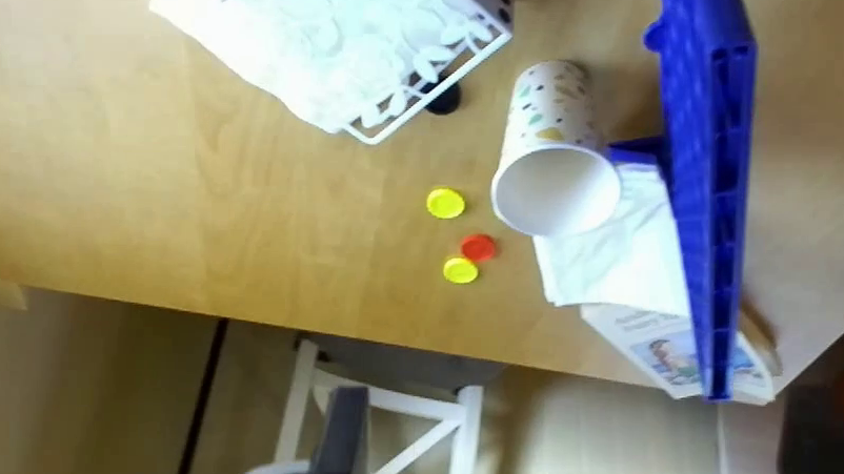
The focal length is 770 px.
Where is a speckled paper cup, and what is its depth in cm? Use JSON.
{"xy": [551, 107], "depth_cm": 53.1}
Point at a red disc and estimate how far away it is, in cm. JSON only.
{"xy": [478, 248], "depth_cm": 74.4}
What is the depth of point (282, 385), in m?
1.555
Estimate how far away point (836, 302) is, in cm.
77.2
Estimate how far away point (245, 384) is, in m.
1.541
